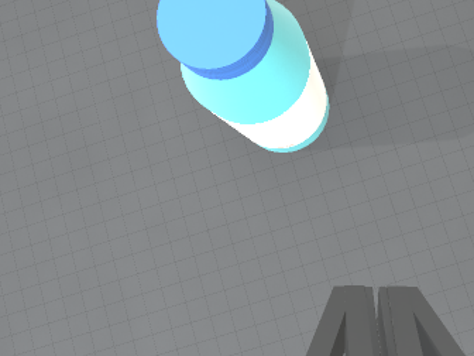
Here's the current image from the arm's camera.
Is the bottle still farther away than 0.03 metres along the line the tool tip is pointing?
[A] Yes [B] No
A
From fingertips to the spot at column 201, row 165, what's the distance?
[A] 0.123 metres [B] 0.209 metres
B
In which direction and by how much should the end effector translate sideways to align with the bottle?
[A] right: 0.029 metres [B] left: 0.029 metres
B
